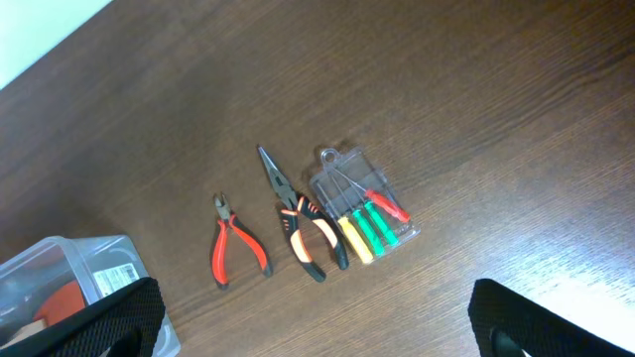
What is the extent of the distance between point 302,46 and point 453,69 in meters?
0.174

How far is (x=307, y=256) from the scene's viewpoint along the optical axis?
1.175 feet

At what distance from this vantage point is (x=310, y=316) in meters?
0.366

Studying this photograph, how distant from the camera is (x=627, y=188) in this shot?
0.316 meters

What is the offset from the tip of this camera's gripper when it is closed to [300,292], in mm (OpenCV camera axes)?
(-16, 97, 275)

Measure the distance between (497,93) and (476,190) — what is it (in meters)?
0.106

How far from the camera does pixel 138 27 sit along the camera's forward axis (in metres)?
0.421

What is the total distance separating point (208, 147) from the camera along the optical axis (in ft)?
1.300

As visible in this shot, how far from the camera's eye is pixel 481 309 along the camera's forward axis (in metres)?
0.089

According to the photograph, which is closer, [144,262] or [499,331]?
[499,331]

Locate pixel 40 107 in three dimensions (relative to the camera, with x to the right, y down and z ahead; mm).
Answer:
(-381, -97, 443)

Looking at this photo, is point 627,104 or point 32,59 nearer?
point 627,104

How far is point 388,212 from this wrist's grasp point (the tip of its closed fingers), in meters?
0.265

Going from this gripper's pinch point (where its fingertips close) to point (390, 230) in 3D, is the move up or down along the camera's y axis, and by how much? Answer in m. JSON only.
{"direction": "down", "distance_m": 0.022}

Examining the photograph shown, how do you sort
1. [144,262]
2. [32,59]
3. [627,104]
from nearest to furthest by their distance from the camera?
[627,104], [144,262], [32,59]

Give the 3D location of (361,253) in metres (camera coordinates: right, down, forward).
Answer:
(0.051, 0.082, 0.346)

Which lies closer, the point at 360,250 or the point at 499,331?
the point at 499,331

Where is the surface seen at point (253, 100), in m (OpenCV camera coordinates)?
(-0.074, -0.093, 0.389)

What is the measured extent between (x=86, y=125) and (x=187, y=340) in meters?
0.311

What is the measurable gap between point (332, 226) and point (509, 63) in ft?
0.846

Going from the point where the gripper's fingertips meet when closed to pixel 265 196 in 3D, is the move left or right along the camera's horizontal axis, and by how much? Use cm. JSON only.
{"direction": "left", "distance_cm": 5.8}

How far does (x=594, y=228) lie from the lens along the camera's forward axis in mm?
320

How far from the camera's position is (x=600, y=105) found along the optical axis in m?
0.323

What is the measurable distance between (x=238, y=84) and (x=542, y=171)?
0.351m

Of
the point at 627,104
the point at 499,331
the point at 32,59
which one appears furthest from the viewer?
the point at 32,59

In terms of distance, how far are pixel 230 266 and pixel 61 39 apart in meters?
0.392

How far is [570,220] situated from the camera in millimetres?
324
